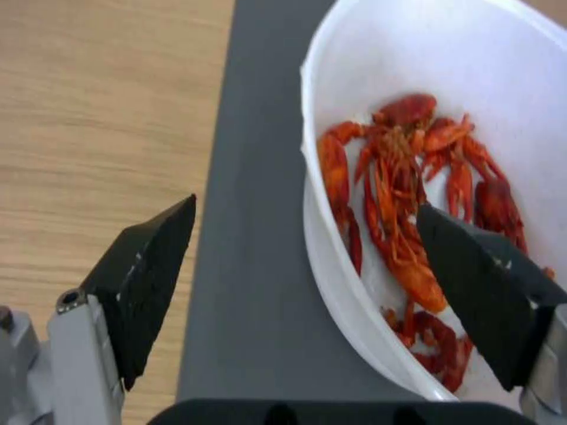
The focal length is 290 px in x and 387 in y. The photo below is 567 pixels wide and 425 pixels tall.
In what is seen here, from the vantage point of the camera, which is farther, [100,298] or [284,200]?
[284,200]

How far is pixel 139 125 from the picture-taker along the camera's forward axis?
258 millimetres

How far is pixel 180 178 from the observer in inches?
9.72

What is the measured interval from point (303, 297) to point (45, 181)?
0.22 metres

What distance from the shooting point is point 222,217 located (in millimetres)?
239

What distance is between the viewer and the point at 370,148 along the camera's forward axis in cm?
22.6

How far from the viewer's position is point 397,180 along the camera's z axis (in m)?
0.22

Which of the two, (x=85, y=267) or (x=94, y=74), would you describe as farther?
(x=94, y=74)

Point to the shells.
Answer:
[408, 206]

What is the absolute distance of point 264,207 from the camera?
24.7 centimetres

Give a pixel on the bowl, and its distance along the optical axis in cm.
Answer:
(378, 71), 23.6 cm

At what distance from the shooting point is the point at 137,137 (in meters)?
0.25

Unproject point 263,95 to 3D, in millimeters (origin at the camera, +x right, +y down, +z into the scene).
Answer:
(-17, -89, 285)

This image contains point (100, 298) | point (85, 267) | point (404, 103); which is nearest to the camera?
point (100, 298)

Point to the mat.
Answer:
[260,236]

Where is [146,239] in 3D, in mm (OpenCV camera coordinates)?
(-43, 6, 93)

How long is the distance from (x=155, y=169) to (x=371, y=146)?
0.589 ft

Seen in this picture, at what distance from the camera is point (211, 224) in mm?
236

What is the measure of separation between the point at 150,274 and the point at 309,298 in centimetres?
15.3

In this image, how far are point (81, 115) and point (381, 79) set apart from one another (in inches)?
10.27
